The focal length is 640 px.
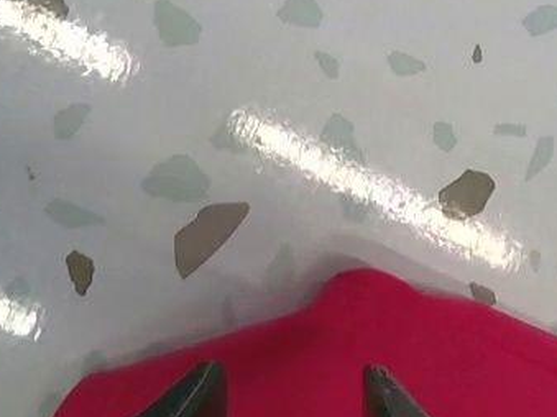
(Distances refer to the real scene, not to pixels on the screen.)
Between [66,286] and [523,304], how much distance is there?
14.2 cm

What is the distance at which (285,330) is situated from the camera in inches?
7.41

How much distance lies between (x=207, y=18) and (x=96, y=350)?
9.7 cm

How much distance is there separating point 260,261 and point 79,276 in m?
0.05

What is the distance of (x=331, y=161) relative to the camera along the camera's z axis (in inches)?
7.42

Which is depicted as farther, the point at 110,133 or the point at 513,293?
the point at 513,293

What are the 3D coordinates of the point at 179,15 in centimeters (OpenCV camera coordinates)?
(-2.6, -5.1, 17.8)

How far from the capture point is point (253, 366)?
0.19 meters

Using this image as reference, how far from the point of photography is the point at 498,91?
0.19m

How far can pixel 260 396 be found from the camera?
0.19 meters

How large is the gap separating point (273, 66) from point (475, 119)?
63 mm

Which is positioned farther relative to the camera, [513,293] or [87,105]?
[513,293]

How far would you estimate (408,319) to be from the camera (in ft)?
0.64

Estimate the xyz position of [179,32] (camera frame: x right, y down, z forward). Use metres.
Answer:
(-0.026, -0.047, 0.178)

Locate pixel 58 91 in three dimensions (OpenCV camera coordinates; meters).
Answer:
(-0.057, -0.030, 0.175)

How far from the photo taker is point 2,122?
174mm

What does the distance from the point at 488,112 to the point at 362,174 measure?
0.144ft

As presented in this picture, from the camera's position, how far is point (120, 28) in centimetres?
17.6

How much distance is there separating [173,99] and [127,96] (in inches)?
0.47

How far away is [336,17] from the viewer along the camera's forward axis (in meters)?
0.18

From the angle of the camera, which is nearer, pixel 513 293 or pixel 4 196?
pixel 4 196
